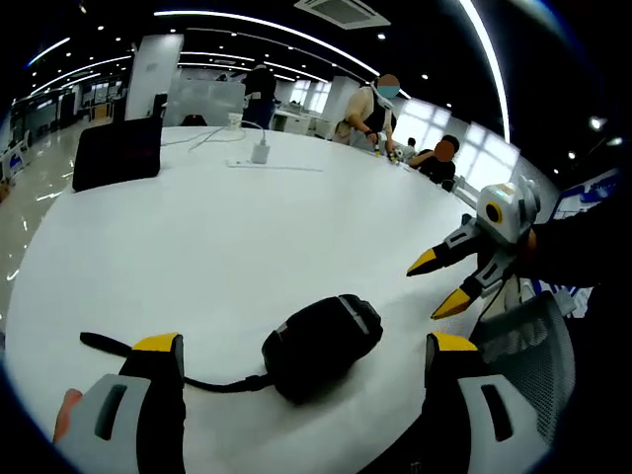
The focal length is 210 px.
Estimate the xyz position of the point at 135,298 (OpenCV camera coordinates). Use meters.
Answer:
(-0.181, 0.060, 0.154)

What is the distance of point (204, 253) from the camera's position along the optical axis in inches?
9.38

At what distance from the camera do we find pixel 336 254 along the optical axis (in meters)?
0.317

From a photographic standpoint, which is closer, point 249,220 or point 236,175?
point 249,220

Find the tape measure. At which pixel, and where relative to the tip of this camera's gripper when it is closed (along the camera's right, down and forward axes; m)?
(320,347), offset (0.002, 0.001, -0.010)

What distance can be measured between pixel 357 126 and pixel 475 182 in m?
4.171

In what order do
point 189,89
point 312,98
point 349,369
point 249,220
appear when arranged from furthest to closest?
point 312,98, point 189,89, point 249,220, point 349,369

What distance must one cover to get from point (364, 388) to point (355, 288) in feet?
0.442

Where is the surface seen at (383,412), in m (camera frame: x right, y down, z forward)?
(0.071, 0.167, 0.143)

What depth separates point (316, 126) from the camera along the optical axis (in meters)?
5.103

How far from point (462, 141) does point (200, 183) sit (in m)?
5.646

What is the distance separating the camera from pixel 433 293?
1.013 ft

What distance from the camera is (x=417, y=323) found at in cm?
24.7

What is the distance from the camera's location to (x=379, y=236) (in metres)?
0.407

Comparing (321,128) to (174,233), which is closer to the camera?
(174,233)

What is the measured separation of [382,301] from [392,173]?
98.3 centimetres

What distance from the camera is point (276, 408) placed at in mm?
126

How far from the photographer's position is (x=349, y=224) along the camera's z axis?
16.09 inches

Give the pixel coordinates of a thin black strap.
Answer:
(105, 344)
